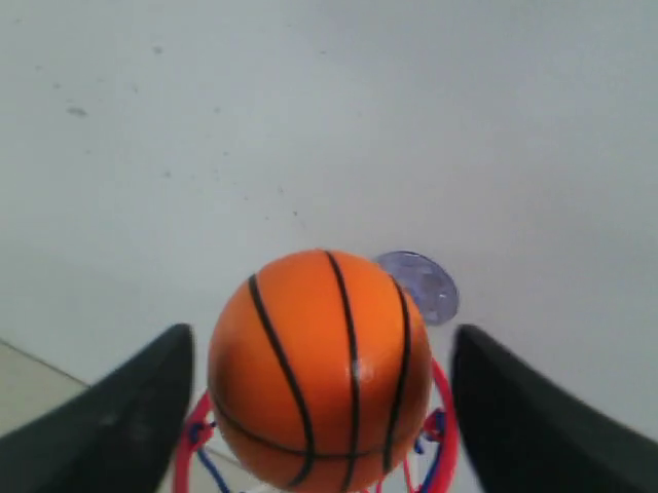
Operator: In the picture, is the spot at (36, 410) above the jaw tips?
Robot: no
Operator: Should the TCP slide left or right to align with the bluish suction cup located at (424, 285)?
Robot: right
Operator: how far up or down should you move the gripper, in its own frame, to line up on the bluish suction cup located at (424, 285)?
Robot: 2.8 cm down
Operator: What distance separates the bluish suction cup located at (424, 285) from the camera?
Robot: 21.8 cm
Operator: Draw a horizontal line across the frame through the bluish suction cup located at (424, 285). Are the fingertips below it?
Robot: yes
